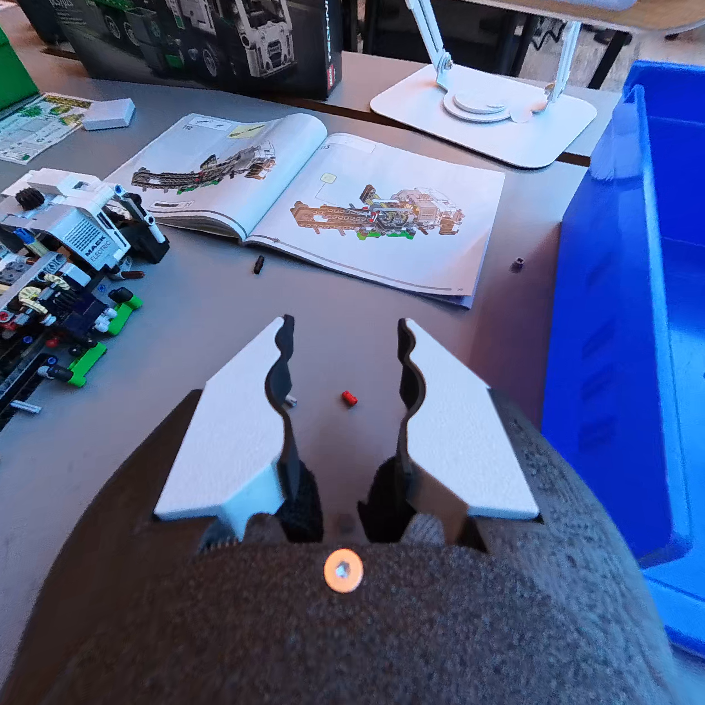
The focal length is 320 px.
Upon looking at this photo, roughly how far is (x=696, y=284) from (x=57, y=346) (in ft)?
1.54

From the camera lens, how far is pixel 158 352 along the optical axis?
219mm

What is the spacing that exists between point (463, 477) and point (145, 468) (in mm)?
70

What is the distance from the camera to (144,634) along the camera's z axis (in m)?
0.04

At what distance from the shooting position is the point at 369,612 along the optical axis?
0.148 feet

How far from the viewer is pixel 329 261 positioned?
0.26 metres

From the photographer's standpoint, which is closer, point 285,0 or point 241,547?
point 241,547

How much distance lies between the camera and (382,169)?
0.31 meters

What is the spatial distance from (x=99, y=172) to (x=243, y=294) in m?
0.25

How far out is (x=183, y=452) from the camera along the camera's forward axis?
0.240 feet

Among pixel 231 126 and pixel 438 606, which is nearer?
pixel 438 606

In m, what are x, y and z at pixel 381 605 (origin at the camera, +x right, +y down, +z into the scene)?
(0.004, 0.037, 0.046)

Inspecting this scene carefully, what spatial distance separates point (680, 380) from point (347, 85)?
18.98 inches

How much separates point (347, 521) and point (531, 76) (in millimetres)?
2818

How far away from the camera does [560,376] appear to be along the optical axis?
7.02 inches

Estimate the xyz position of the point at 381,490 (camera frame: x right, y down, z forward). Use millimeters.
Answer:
(15, 75, 173)

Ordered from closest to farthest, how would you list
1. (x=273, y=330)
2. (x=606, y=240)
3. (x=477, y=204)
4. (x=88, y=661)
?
(x=88, y=661), (x=273, y=330), (x=606, y=240), (x=477, y=204)

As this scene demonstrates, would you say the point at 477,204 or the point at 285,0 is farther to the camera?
the point at 285,0

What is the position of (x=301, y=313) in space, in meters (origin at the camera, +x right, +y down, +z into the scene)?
(-0.038, -0.029, 0.234)

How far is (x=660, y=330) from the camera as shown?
10.2cm

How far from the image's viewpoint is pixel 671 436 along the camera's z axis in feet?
0.28

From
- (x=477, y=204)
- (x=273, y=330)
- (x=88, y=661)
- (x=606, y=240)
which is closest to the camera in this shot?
(x=88, y=661)

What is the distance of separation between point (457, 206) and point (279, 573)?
31.1 cm
